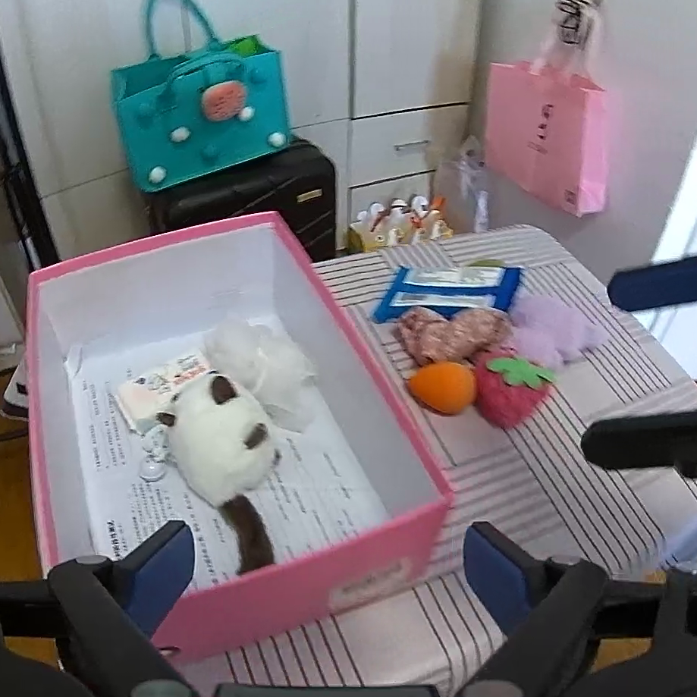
Of the pair the blue pack and the orange soft ball, the one farther out is the blue pack.
The real-world width of the orange soft ball is close to 54 mm.
The depth at the black suitcase is 955 mm.
The nearer to the camera, of the pink bag at (x=544, y=133) and the teal bag at (x=202, y=109), is the teal bag.
The estimated depth of the plush strawberry from the camera is 417 mm.
Of the white puff and the pink box, the more distant from the viewpoint is the white puff.
